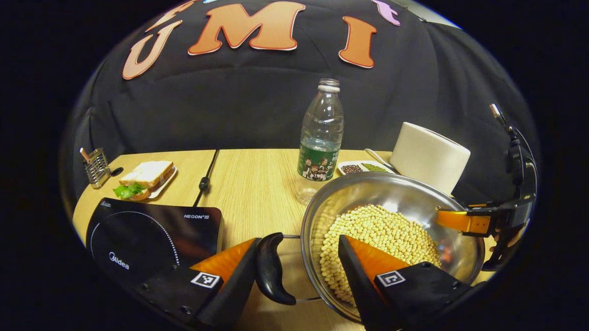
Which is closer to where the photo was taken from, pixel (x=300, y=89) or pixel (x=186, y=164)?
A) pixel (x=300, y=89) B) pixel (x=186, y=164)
B

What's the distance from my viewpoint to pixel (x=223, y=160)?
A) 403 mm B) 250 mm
A

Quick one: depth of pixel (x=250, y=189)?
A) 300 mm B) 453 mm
A

